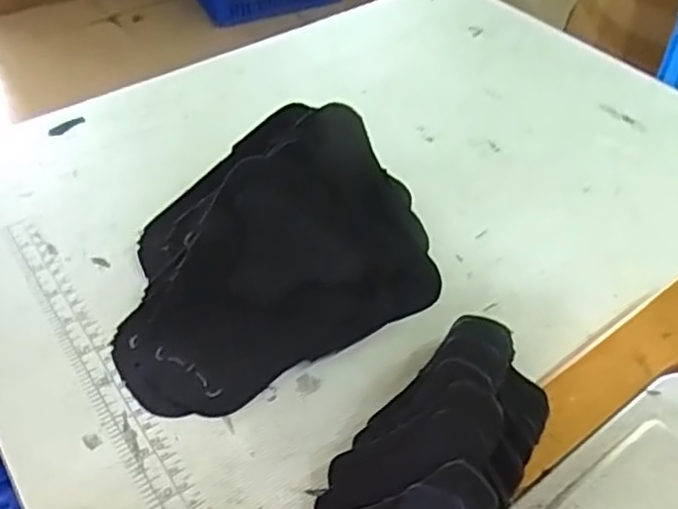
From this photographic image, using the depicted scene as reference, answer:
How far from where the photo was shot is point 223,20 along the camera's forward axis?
7.413 feet

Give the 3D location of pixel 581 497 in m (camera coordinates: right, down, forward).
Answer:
(0.105, 0.105, 0.297)

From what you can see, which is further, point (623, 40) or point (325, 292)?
point (623, 40)

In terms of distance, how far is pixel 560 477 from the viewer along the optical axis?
31.1cm

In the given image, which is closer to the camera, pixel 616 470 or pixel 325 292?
pixel 616 470

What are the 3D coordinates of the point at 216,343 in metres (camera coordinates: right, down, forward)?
(-0.068, 0.049, 0.377)

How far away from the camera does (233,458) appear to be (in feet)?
1.11

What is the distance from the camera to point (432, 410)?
0.30m

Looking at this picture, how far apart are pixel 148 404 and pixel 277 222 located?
0.414 feet

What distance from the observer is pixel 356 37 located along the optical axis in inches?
23.52

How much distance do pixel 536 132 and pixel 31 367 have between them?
0.38 m

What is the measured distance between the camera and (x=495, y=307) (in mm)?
400

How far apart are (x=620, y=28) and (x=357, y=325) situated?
1.38 metres

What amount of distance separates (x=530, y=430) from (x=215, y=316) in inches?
7.02

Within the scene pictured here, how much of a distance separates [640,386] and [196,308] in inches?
9.34

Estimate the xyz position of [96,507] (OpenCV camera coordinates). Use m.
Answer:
(-0.114, 0.119, 0.320)

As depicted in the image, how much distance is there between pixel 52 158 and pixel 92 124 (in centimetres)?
4.7

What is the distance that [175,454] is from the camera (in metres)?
0.34

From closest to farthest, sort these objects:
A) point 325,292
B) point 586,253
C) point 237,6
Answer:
point 325,292, point 586,253, point 237,6

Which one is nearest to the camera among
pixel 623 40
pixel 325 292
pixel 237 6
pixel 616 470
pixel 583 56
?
pixel 616 470

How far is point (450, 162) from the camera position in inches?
19.39

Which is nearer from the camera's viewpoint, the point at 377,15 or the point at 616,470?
the point at 616,470

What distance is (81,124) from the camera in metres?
0.53
